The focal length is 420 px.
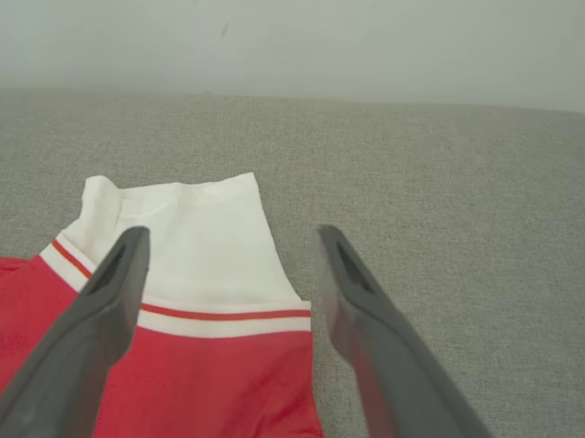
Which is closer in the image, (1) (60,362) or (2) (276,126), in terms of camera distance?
(1) (60,362)

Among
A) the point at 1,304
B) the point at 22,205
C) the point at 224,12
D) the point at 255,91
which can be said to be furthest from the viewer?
the point at 255,91

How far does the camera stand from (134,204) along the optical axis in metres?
0.26

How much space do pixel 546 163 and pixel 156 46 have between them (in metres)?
0.43

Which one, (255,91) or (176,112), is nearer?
(176,112)

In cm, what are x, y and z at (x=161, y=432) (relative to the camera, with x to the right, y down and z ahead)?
(-5.9, 9.7, 18.6)

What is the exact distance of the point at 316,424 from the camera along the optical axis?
193 mm

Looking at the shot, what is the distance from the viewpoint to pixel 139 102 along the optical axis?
0.37m

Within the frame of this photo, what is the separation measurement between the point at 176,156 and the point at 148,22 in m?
0.26

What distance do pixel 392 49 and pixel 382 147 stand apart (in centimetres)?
21.4

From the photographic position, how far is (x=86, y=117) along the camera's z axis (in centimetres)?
34.1

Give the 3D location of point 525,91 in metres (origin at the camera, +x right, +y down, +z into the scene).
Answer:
(0.285, -0.158, 0.529)

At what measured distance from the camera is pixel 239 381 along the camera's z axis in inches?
7.89

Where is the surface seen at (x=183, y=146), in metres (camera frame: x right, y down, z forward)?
(-0.086, -0.057, 0.316)

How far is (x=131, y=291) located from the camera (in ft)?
0.28

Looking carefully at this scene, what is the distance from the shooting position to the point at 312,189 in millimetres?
296

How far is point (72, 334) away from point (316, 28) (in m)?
0.47

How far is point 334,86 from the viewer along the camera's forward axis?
534 mm

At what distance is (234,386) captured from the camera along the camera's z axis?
0.20m

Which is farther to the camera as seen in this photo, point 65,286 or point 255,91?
point 255,91

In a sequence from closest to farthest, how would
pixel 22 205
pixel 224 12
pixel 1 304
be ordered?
pixel 1 304 → pixel 22 205 → pixel 224 12

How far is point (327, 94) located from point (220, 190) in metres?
0.32

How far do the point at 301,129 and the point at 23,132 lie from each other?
234 millimetres
